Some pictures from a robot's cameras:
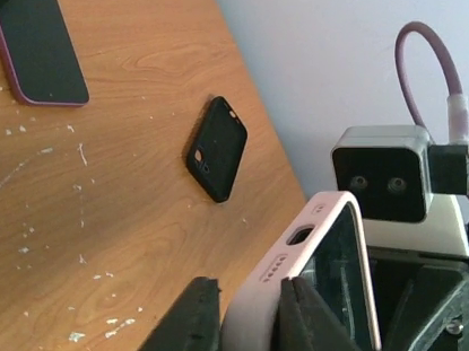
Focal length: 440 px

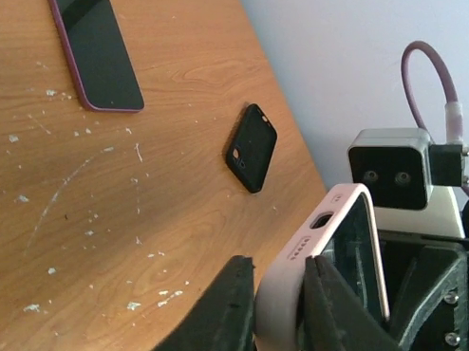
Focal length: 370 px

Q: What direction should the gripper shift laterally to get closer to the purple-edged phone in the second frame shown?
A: left
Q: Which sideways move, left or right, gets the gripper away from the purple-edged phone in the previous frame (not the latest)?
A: right
